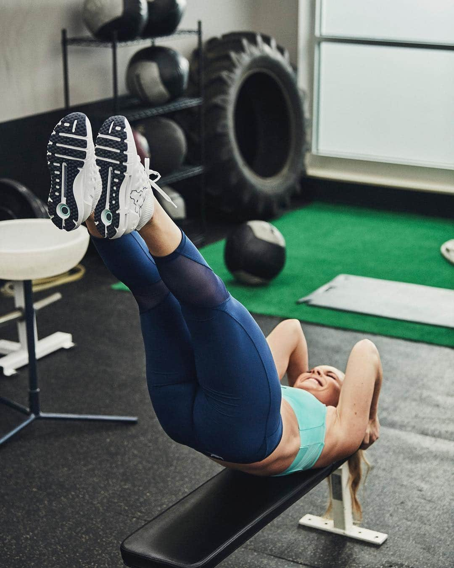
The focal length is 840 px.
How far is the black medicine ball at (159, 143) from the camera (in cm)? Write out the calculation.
Opposite edges: (154, 118), (175, 172)
Actual size ~ 33.1 cm
Size in the image = sqrt((175 - 154)**2 + (172 - 118)**2) = 58 px
Distance = focal length * actual size / size in the image = 840 * 33.1 / 58 = 479.4 cm
